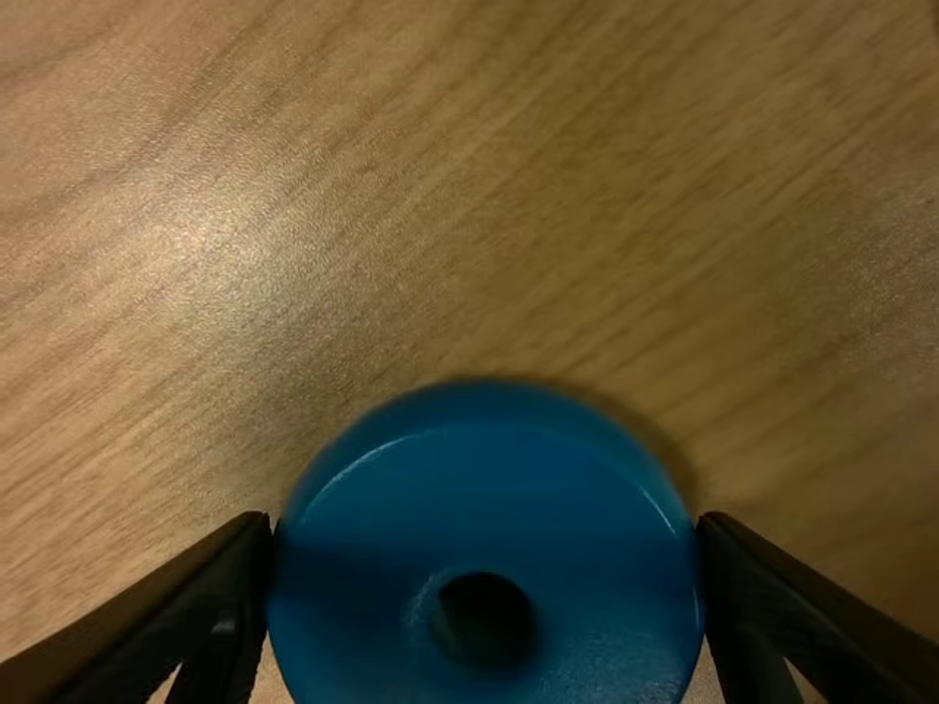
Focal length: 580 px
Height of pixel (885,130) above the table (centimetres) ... 0.0
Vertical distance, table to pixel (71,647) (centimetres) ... 4.5
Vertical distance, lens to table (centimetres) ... 9.4
